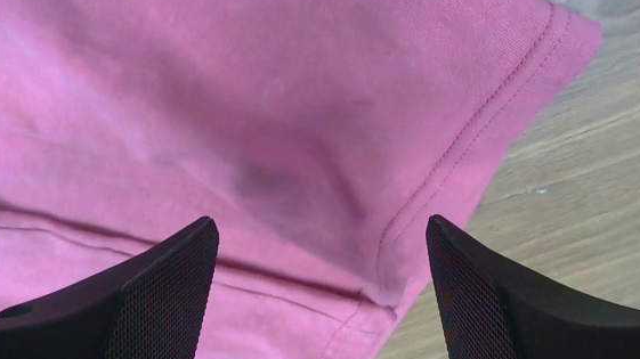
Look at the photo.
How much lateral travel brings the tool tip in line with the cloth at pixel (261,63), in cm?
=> 2.0 to the left
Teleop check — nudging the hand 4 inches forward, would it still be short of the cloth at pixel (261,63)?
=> no
